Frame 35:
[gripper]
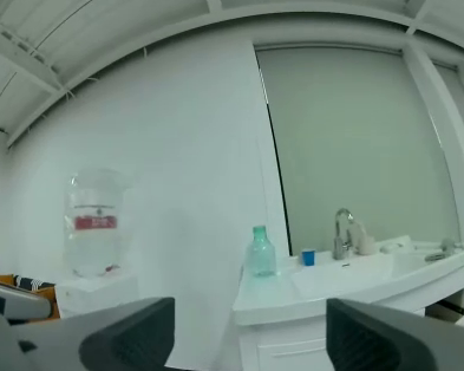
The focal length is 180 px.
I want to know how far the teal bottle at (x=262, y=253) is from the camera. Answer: 0.756 m
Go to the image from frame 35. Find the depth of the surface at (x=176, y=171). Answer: 1.103 m
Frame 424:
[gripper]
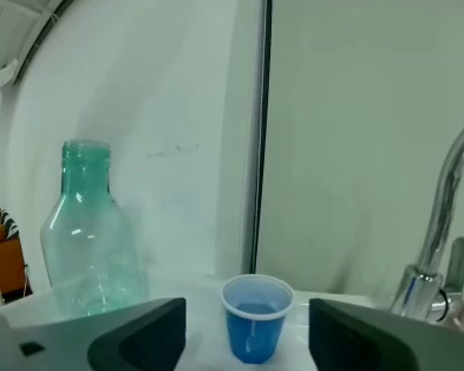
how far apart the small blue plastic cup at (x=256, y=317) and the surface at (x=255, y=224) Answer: 0.246 m
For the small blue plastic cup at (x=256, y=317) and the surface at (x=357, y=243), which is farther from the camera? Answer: the surface at (x=357, y=243)
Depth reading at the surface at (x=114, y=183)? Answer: 0.342 m
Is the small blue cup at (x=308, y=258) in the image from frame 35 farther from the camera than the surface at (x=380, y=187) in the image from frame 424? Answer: yes
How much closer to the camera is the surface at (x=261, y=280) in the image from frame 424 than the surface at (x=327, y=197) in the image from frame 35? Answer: 0.855 m
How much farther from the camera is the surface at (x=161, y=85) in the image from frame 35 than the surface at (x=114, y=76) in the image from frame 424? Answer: 0.959 m
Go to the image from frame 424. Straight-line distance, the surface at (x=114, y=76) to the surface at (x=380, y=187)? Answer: 0.650 m
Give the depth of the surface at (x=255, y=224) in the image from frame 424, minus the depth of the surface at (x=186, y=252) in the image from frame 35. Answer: -0.609 m
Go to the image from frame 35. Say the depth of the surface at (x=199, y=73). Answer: 1.282 m
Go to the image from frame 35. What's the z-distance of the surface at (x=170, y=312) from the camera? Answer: 0.076 m
